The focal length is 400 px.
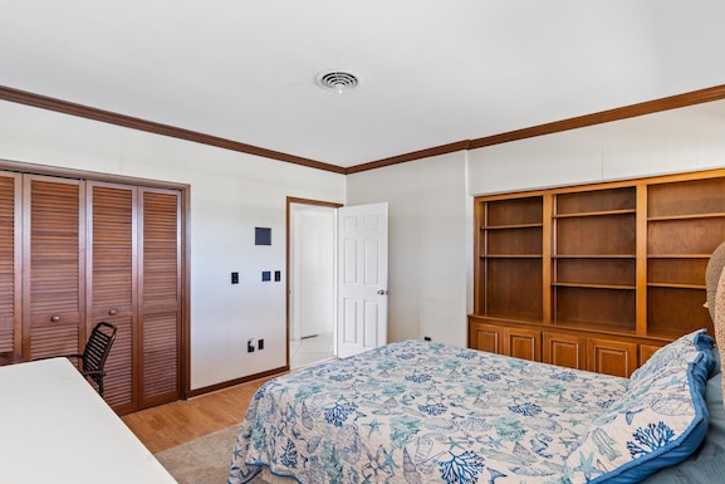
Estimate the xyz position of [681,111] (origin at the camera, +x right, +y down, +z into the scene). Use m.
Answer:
(2.34, -0.96, 2.93)

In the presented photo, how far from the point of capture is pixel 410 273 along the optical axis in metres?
4.61

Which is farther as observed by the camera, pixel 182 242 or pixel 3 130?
pixel 182 242

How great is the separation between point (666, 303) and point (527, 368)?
1.71 meters

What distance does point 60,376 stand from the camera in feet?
5.56

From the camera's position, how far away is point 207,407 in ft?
11.5

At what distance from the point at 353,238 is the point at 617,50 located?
326 cm

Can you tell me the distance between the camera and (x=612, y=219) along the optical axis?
3538 millimetres

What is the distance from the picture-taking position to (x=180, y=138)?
368 cm

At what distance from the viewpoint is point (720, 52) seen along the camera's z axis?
2.28m

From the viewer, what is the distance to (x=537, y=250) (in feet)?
13.1

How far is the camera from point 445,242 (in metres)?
4.25

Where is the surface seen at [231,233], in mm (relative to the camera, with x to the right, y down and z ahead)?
(-1311, -89, 4034)

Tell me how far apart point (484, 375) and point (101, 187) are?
3225 mm

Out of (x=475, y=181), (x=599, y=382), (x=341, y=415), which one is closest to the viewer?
(x=341, y=415)

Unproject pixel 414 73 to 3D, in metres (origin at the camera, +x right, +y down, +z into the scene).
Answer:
(0.33, -1.07, 2.54)

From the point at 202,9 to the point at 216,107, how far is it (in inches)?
50.4

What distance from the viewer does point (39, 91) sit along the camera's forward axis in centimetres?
282

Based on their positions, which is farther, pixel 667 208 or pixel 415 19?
pixel 667 208

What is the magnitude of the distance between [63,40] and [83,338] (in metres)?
2.19

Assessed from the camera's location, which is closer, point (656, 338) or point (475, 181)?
point (656, 338)

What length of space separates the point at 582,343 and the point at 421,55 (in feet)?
8.65

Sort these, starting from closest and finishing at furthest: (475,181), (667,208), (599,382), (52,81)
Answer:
(599,382) → (52,81) → (667,208) → (475,181)
